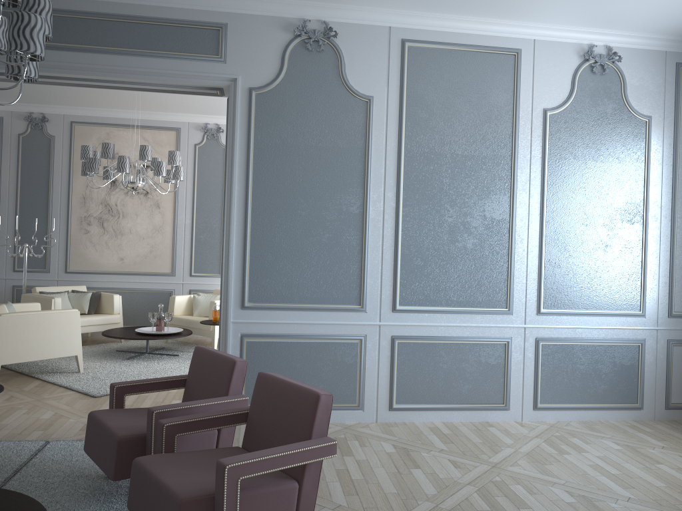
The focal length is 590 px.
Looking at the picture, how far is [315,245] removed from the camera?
3896 mm

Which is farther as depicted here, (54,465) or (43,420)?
(43,420)

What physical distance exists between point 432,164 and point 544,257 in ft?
3.35

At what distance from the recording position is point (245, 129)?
3.83 m

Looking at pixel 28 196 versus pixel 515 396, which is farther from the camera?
pixel 28 196

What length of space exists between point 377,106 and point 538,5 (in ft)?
3.89

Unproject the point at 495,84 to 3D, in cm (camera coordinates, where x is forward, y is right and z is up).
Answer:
(407, 107, 111)

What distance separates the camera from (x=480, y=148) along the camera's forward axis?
405 centimetres

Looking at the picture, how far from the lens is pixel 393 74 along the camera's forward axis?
13.0ft

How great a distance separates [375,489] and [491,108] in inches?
102

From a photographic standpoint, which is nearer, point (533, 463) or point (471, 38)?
point (533, 463)

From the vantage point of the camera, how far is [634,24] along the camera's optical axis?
401 cm

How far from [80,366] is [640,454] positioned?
4.31 meters

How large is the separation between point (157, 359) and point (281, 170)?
2.85 metres

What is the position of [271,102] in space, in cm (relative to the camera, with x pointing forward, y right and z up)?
(386, -45, 94)

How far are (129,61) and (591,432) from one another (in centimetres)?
383

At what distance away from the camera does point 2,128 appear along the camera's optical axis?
703cm

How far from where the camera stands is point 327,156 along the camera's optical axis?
3.91 metres

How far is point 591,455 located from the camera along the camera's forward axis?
11.3ft

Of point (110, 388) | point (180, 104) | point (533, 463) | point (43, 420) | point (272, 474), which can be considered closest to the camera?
point (272, 474)

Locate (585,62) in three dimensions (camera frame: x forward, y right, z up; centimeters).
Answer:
(415, 172, 129)

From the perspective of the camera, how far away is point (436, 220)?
158 inches

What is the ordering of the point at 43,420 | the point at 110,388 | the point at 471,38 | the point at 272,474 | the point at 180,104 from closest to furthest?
the point at 272,474 < the point at 110,388 < the point at 43,420 < the point at 471,38 < the point at 180,104
